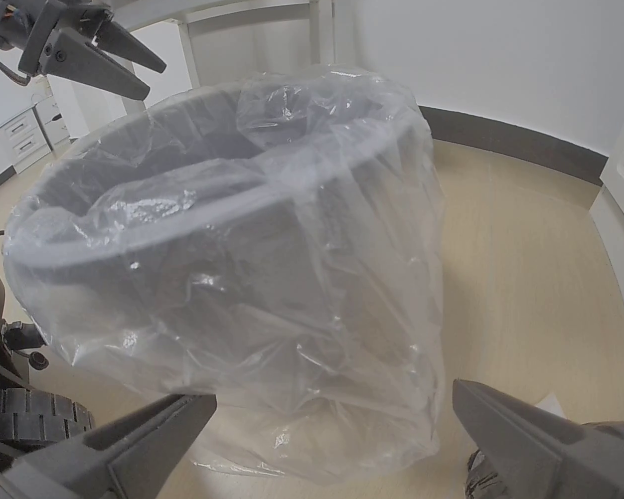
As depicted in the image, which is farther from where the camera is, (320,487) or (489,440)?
(320,487)

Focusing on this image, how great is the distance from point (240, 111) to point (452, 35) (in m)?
0.675

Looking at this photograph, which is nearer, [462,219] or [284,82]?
[284,82]

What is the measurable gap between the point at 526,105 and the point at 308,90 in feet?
2.302

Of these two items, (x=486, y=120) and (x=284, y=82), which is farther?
(x=486, y=120)

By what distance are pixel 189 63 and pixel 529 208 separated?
0.893 m

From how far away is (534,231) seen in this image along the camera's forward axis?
0.381 meters

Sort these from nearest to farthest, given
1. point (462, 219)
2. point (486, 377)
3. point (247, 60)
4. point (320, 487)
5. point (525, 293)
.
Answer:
1. point (320, 487)
2. point (486, 377)
3. point (525, 293)
4. point (462, 219)
5. point (247, 60)

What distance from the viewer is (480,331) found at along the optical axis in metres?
0.264

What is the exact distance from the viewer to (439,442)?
187 millimetres

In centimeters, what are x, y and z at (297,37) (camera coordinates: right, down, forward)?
(-5.9, -69.4, 70.4)

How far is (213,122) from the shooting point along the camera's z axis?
0.696 ft

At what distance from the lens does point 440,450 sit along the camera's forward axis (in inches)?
7.13

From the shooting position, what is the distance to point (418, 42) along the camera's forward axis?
55.6cm

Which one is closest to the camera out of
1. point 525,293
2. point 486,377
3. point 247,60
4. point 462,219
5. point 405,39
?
point 486,377

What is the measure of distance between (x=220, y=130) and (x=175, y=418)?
0.221 m

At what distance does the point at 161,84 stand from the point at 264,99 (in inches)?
27.14

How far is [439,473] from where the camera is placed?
0.166m

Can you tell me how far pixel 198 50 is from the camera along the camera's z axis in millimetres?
573

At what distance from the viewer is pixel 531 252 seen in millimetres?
344

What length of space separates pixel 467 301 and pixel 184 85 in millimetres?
845

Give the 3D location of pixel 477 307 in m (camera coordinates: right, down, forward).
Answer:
(0.213, 0.074, 0.289)

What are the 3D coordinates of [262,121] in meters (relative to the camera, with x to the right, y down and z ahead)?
(-0.045, -0.113, 0.215)
